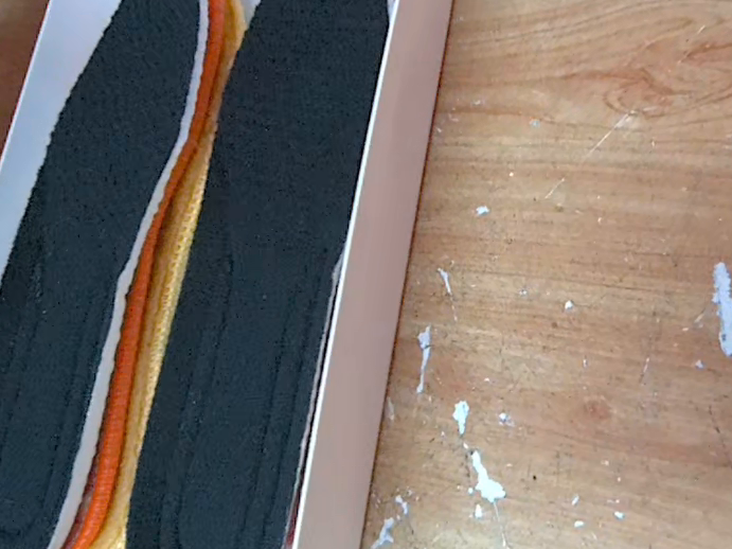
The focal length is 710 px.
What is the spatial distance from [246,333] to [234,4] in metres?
0.151

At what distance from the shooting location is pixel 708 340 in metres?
0.194

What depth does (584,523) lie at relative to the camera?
0.669 ft

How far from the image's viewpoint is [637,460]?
198 mm

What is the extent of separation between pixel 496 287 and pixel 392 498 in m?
0.074

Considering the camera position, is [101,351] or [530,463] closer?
[530,463]

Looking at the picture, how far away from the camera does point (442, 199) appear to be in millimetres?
262

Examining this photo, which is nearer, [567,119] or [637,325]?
[637,325]

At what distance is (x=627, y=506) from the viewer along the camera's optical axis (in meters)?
0.197

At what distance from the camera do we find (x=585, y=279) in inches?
8.72

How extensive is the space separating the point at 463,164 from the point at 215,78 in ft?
0.388

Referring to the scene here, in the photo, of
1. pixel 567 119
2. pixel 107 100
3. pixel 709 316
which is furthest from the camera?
pixel 107 100

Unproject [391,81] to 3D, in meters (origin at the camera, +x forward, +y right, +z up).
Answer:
(0.244, 0.010, 0.061)

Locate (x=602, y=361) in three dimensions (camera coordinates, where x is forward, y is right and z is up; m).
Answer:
(0.212, 0.073, -0.025)

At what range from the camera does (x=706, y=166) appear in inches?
8.10

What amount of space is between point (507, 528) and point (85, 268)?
0.637 ft

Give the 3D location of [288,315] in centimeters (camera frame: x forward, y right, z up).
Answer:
(25.2, -2.3, -1.3)

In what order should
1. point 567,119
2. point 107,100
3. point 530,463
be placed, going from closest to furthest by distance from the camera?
point 530,463 → point 567,119 → point 107,100

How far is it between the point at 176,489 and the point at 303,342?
65 millimetres

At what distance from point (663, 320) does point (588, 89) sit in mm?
82

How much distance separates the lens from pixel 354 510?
0.241 metres

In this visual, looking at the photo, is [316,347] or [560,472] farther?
[316,347]

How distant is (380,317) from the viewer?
24.7cm
